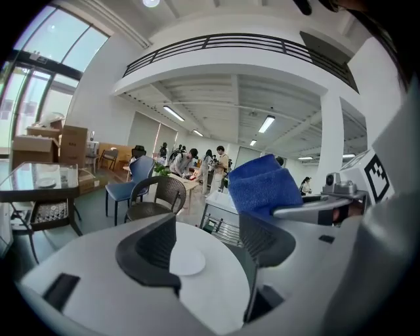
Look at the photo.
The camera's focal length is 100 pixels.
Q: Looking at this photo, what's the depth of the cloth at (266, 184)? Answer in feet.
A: around 0.4 feet
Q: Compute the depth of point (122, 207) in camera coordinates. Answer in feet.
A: around 4.8 feet
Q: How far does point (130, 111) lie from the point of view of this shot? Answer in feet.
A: around 9.9 feet
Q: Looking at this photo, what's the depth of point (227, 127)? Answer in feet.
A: around 14.6 feet
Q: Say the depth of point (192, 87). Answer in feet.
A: around 6.7 feet
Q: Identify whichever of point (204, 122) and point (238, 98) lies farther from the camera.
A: point (204, 122)
